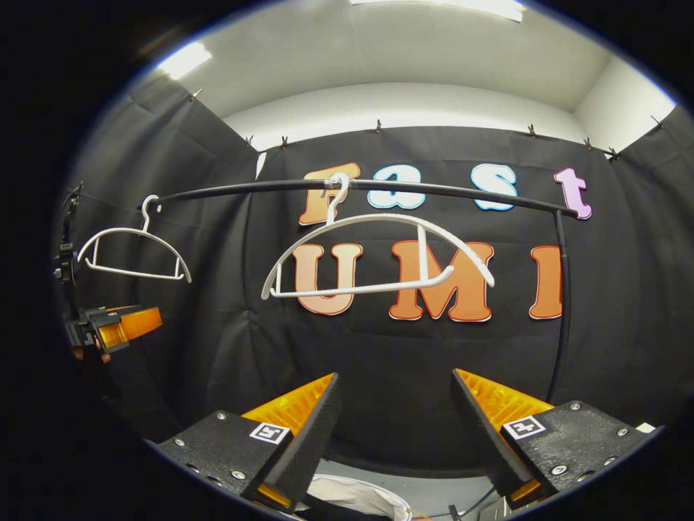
Estimate the real-world distance between the spot at pixel (444,115) and the spot at pixel (303,318). Answer in centimetres. Just the number. 163.4
Estimate the real-world distance between the spot at pixel (353,363) and the spot at pixel (518,335). Answer in centimetres. Just the number. 65.8
Estimate the real-world distance between the spot at pixel (218,266) and the spot at pixel (493,173). Answer in centimetres. Just the number. 131.2
Depth-wise, which is further back, the spot at pixel (444,115) or the spot at pixel (518,335)? spot at pixel (444,115)
What distance separates the spot at pixel (303,318) from the camera (centimetres)? Just the number. 96.3
Of the spot at pixel (218,266) and the spot at pixel (545,198), is the latter farther from the camera? No.
Distance of the spot at pixel (493,173) from camera < 40 centimeters? No.
Looking at this photo, what's the depth of the spot at pixel (353,363) (centimetres)? Just the number. 85.2
